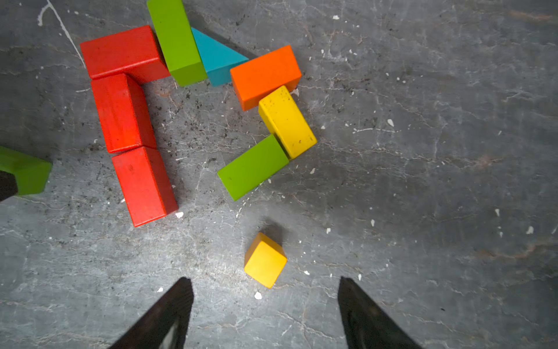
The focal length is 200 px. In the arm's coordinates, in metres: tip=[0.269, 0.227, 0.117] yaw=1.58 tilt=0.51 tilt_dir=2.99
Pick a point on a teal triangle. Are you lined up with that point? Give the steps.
Teal triangle: pixel (216, 59)
Where the gripper would land: (264, 238)
Error right in the picture: about -0.044 m
Error up in the picture: about 0.148 m
Picture right, in the arm's axes = (cos(yaw), sin(yaw)) = (cos(1.58), sin(1.58)) = (-0.009, 1.000)
Picture up, in the arm's axes = (-sin(yaw), cos(yaw)) = (-1.000, -0.009)
Move = error right * picture right + error up * picture up = -0.044 * (-0.009, 1.000) + 0.148 * (-1.000, -0.009) = (-0.148, -0.045) m
New position = tip + move = (0.269, 0.227) + (-0.148, -0.045) = (0.121, 0.182) m
Distance to move = sqrt((-0.148)^2 + (-0.045)^2) = 0.155 m
Lined up (within 0.02 m)? 0.155 >= 0.02, so no
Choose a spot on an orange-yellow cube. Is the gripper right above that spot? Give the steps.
Orange-yellow cube: pixel (264, 260)
Where the gripper would land: (264, 238)
Error right in the picture: about 0.001 m
Error up in the picture: about -0.017 m
Picture right, in the arm's axes = (cos(yaw), sin(yaw)) = (cos(1.58), sin(1.58)) = (-0.009, 1.000)
Picture up, in the arm's axes = (-sin(yaw), cos(yaw)) = (-1.000, -0.009)
Move = error right * picture right + error up * picture up = 0.001 * (-0.009, 1.000) + (-0.017) * (-1.000, -0.009) = (0.017, 0.001) m
New position = tip + move = (0.269, 0.227) + (0.017, 0.001) = (0.286, 0.228) m
Distance to move = sqrt(0.017^2 + 0.001^2) = 0.017 m
Lined up (within 0.02 m)? 0.017 < 0.02, so yes
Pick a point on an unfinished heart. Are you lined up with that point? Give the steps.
Unfinished heart: pixel (122, 113)
Where the gripper would land: (264, 238)
Error right in the picture: about -0.121 m
Error up in the picture: about 0.101 m
Picture right, in the arm's axes = (cos(yaw), sin(yaw)) = (cos(1.58), sin(1.58)) = (-0.009, 1.000)
Picture up, in the arm's axes = (-sin(yaw), cos(yaw)) = (-1.000, -0.009)
Move = error right * picture right + error up * picture up = -0.121 * (-0.009, 1.000) + 0.101 * (-1.000, -0.009) = (-0.100, -0.122) m
New position = tip + move = (0.269, 0.227) + (-0.100, -0.122) = (0.169, 0.105) m
Distance to move = sqrt((-0.100)^2 + (-0.122)^2) = 0.158 m
Lined up (within 0.02 m)? 0.158 >= 0.02, so no
